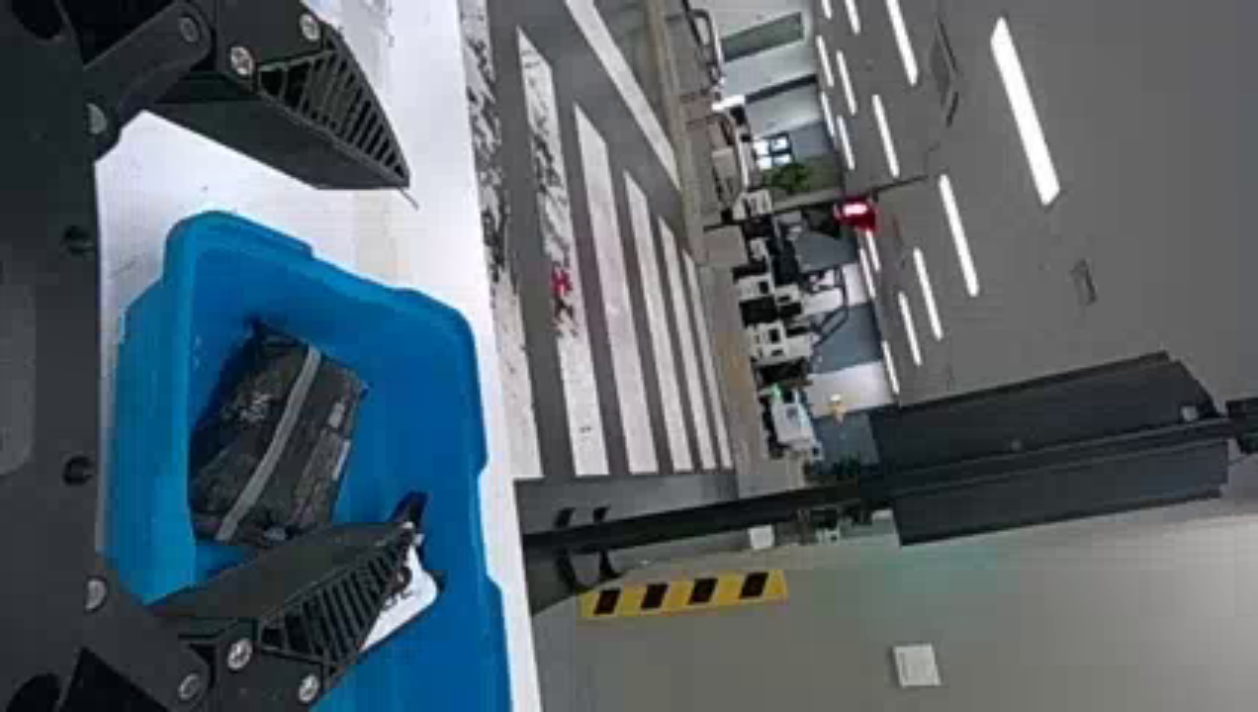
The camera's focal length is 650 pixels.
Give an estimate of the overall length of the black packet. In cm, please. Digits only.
11.2
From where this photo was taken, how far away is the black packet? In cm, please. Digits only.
34.6
